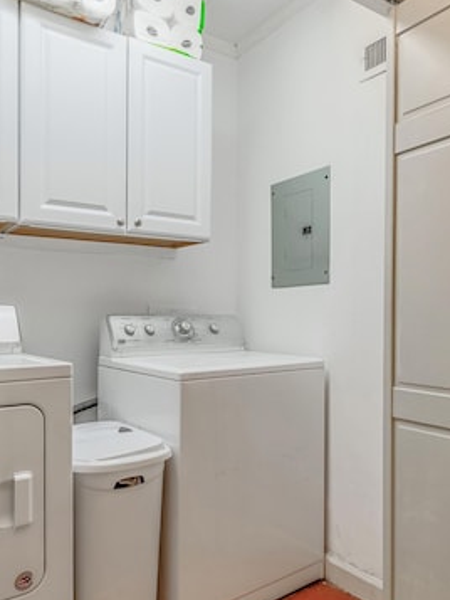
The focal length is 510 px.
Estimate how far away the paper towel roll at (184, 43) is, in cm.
213.1
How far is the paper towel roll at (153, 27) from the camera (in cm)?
203.7
